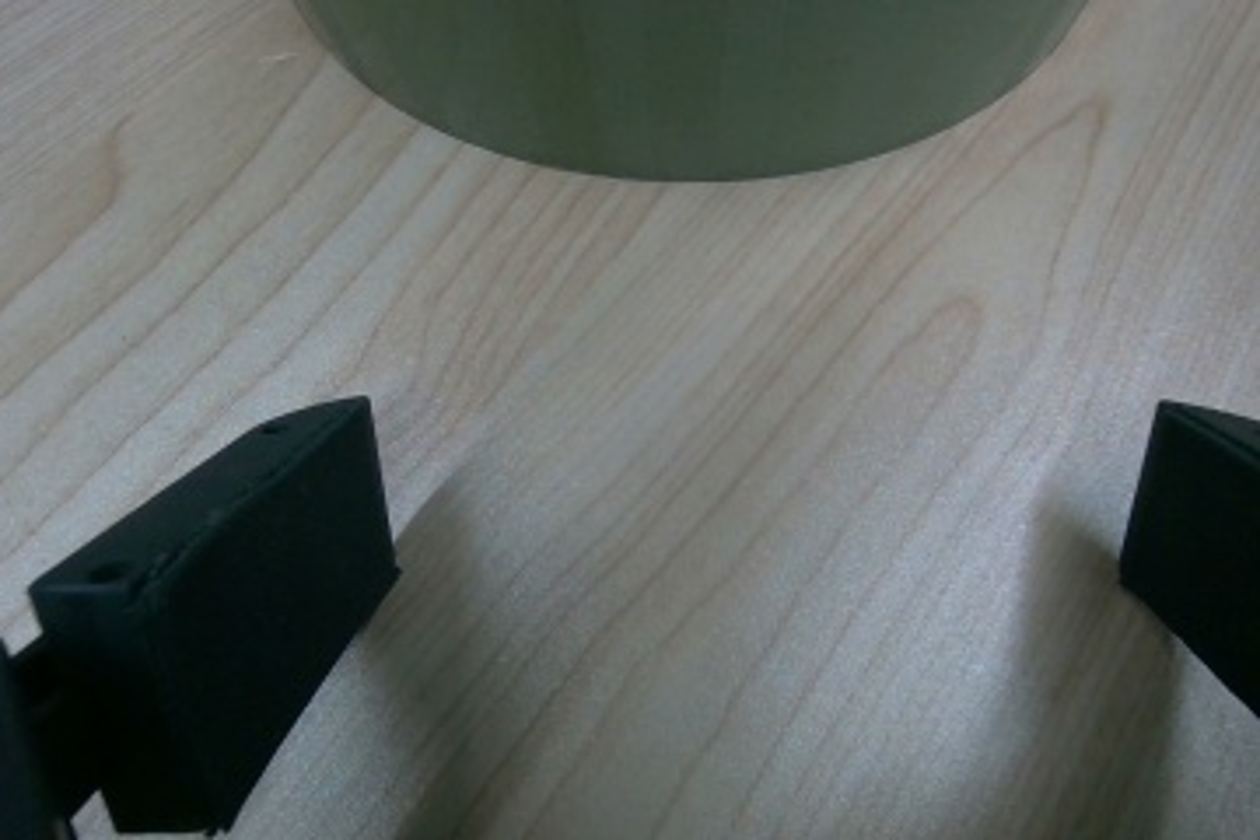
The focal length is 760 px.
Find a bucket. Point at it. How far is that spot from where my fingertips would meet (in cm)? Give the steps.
Where the fingertips would meet: pixel (758, 470), depth ≈ 11.4 cm
Bucket: pixel (687, 82), depth ≈ 10.4 cm
Forward = object depth − fingertip depth = 10.4 − 11.4 = -1.0 cm
Right of the fingertips ≈ -1.0 cm
Down from the fingertips ≈ -5.4 cm
Straight-line distance = √(forward² + right² + down²) = √((-1.0)² + (-1.0)² + (-5.4)²) = 5.6 cm
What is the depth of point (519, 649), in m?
0.092
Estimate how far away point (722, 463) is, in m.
0.102
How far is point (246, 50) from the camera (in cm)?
13.4
